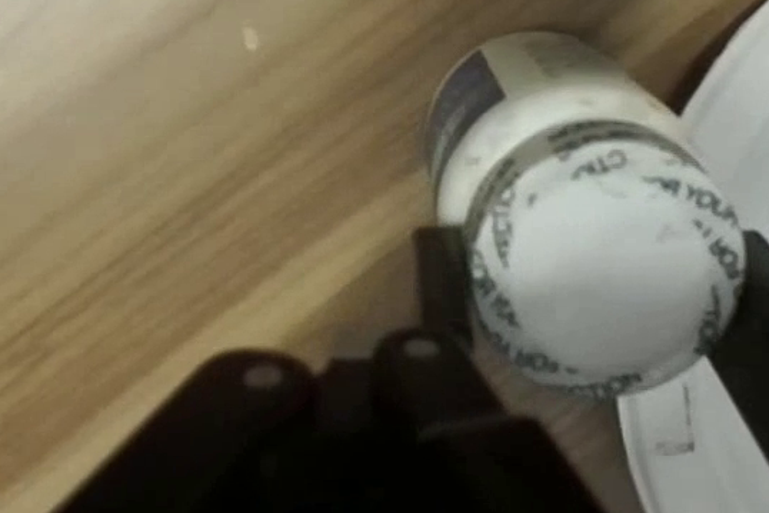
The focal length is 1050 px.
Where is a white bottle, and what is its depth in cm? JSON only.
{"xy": [576, 192], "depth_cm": 14.4}
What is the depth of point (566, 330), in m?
0.15
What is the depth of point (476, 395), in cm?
11.6
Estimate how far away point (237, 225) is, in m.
0.23
